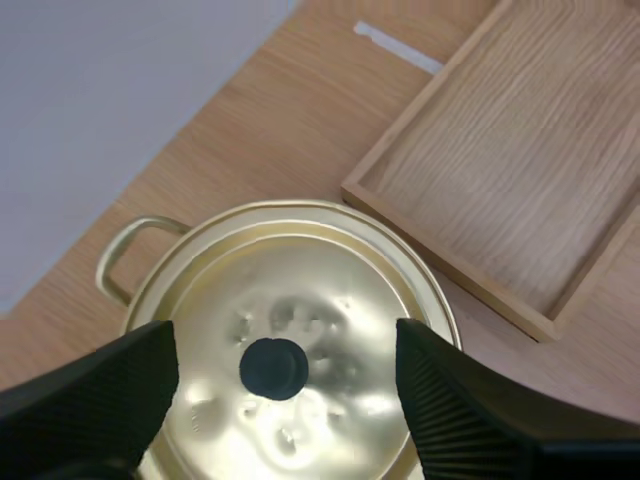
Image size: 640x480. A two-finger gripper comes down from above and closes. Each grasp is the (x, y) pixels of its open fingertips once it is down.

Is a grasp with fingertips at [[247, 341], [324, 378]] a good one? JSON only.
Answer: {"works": true}

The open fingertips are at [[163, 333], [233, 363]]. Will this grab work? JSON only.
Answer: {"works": false, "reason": "misses"}

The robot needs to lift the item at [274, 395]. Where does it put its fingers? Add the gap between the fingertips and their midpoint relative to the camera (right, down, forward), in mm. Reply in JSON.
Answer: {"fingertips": [[274, 424], [291, 317]], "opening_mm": 47, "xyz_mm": [-20, 60, 178]}

